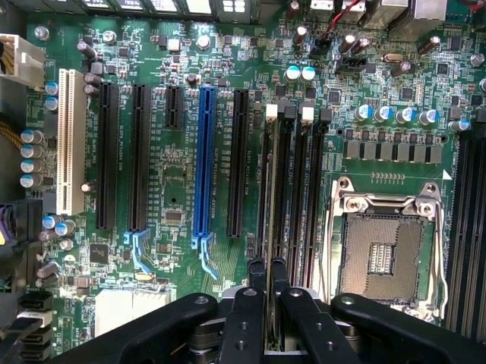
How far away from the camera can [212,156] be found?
18.6 cm

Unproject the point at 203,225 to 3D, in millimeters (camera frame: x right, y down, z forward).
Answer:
(-24, 25, 182)

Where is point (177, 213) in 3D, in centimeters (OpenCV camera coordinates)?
(-4.1, 1.8, 19.1)

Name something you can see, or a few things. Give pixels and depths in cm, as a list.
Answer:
- CPU socket (382, 255): 19.0 cm
- white end clips (272, 112): 16.9 cm
- ram (267, 220): 18.9 cm

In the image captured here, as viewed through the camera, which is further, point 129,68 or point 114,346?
point 129,68

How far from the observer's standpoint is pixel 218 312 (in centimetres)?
10.4

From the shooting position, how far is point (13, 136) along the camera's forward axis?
0.18 meters

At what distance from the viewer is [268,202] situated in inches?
7.40

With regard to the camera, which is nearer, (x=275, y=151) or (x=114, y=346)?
(x=114, y=346)

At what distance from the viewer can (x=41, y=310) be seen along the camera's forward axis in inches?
7.53

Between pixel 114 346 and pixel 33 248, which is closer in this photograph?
pixel 114 346

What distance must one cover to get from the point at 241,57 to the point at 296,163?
74 mm

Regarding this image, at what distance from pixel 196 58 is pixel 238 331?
0.524 ft

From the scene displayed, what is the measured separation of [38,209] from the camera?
0.18 m

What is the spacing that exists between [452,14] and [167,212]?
8.37 inches

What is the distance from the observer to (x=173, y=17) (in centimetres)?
18.2

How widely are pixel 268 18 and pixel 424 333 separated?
0.589 feet

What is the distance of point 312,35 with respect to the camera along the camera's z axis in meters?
0.18
